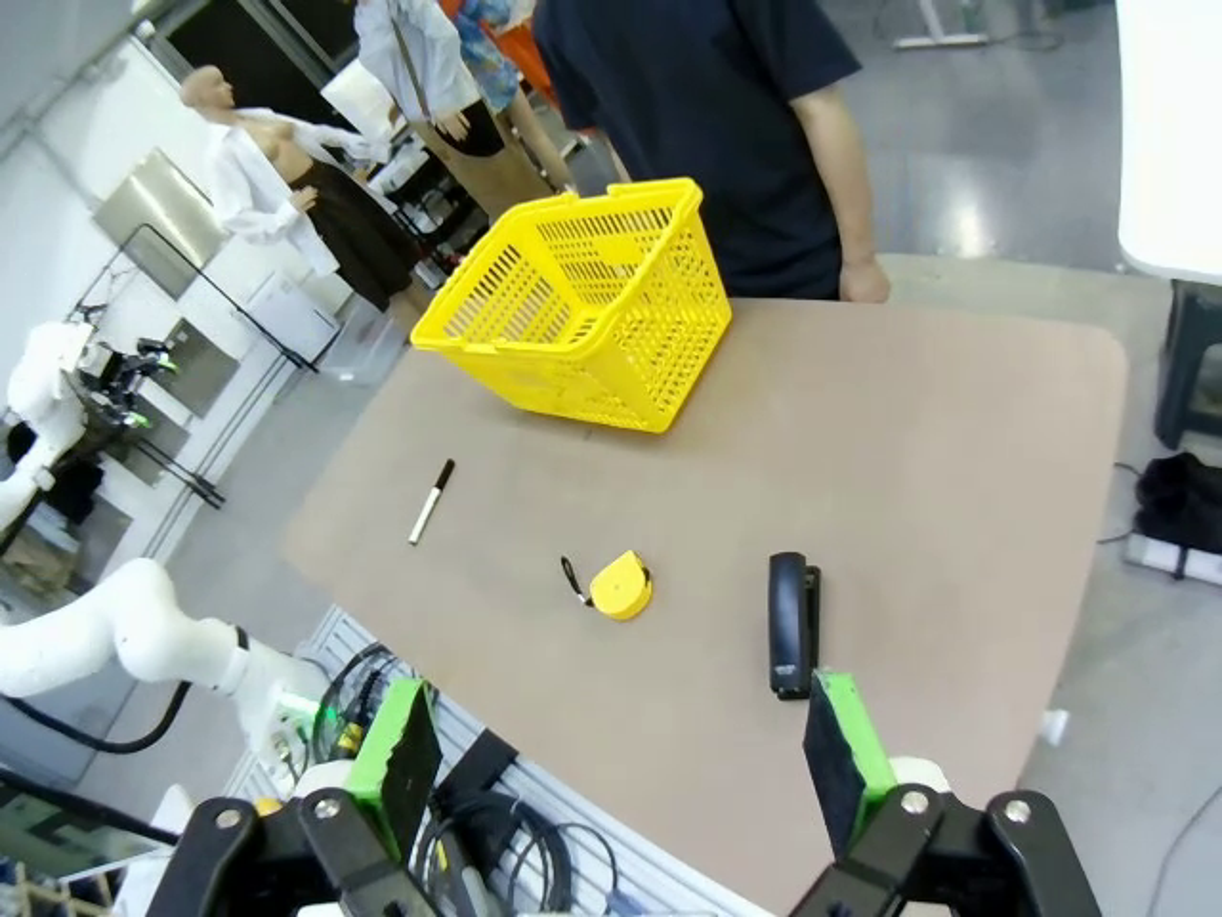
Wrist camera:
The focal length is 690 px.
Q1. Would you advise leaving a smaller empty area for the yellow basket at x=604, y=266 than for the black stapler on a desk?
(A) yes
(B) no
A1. B

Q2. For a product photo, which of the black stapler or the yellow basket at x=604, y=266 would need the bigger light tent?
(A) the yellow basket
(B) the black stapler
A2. A

